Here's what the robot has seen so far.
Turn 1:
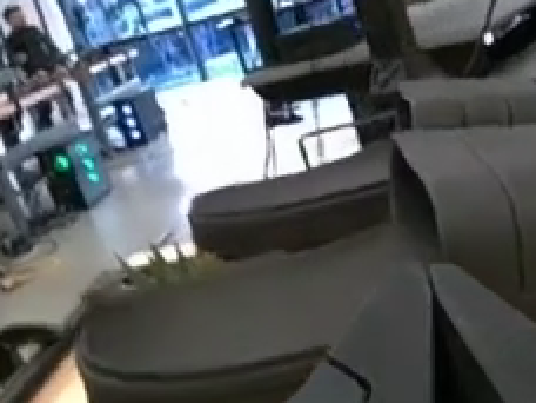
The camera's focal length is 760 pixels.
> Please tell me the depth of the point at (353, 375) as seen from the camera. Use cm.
7.1
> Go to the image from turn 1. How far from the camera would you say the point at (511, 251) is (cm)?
25.9
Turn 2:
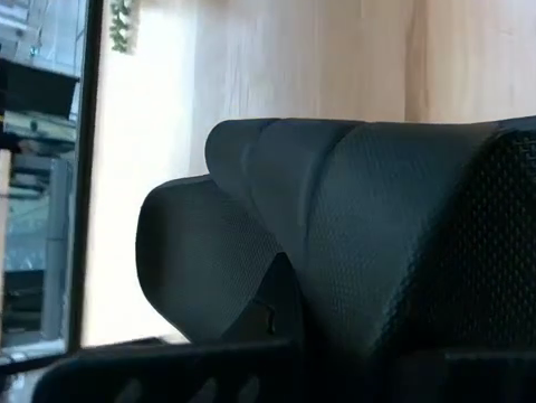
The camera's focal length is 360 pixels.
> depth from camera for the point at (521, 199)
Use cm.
6.8
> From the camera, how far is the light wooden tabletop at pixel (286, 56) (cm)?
22.0
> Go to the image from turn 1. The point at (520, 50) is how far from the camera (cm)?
121.3
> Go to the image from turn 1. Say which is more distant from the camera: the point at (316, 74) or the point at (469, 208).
point at (316, 74)
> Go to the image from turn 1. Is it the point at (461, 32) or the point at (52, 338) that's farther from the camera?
point at (461, 32)
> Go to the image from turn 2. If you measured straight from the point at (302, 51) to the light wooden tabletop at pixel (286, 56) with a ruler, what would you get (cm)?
1.3
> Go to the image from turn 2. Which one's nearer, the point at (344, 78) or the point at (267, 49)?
point at (344, 78)
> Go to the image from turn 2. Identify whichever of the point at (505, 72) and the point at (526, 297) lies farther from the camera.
point at (505, 72)
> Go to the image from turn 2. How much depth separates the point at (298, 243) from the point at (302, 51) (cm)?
12.2
